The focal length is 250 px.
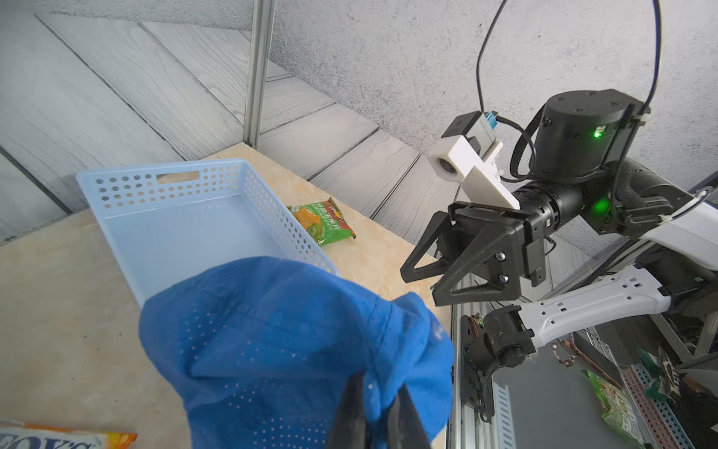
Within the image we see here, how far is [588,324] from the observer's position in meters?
0.422

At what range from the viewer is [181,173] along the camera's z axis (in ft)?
1.521

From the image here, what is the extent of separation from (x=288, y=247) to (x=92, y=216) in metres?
0.308

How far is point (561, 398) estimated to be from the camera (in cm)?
58.2

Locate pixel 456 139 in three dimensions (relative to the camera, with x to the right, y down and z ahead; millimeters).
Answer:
(67, -69, 188)

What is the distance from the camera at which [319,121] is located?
0.668 m

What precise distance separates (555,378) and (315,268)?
2.498 feet

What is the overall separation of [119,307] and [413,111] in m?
0.635

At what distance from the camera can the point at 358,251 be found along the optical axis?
616mm

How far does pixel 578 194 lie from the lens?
247 mm

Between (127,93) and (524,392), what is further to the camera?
(524,392)

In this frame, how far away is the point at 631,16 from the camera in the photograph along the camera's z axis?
42.4 cm

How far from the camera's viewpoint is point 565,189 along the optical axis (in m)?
0.242

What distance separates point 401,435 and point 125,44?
57.4 cm

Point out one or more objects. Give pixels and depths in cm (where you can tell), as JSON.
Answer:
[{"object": "basket", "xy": [171, 182], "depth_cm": 44.3}, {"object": "blue cap", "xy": [272, 341]}, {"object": "green snack packet", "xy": [324, 221], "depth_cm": 56.8}]

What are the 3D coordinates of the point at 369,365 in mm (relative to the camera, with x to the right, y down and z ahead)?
(1, 42, 89)

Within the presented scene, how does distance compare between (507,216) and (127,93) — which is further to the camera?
(127,93)

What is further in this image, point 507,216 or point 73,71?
point 73,71
